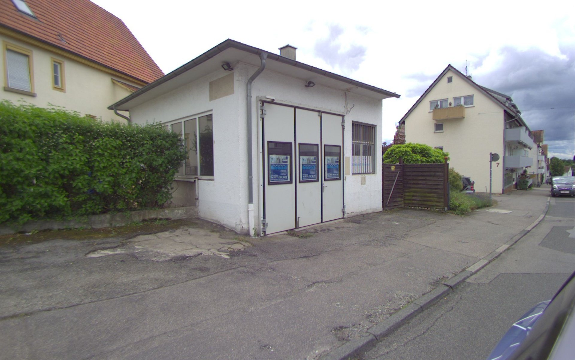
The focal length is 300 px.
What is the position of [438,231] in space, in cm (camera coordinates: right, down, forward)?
(417, 141, 800)

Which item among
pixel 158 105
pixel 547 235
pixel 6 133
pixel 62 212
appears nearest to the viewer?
pixel 6 133

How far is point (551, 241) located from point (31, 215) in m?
12.1

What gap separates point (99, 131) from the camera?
23.2 feet

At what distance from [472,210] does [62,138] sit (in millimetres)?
14328

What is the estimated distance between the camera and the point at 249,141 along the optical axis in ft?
23.0

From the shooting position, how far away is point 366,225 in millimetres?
8587

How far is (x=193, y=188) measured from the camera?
28.6ft

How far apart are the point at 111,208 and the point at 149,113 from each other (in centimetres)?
473

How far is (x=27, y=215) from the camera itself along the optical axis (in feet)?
20.6

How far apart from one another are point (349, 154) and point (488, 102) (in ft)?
97.4

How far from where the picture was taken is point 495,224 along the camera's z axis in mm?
9421

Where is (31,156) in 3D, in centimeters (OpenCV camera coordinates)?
(-521, -40, 616)

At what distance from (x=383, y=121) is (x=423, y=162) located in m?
2.78

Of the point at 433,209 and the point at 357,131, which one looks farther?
the point at 433,209

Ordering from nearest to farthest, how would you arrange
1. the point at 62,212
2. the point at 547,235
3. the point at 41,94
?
the point at 62,212, the point at 547,235, the point at 41,94

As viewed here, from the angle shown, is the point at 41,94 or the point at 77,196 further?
the point at 41,94

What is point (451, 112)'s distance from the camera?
107 feet

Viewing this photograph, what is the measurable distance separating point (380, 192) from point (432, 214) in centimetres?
194

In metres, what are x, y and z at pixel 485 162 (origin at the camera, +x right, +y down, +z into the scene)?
(21.62, -1.48, 31.77)

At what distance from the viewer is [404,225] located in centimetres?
886

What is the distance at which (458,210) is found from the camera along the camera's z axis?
1161 centimetres

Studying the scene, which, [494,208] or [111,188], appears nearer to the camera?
[111,188]
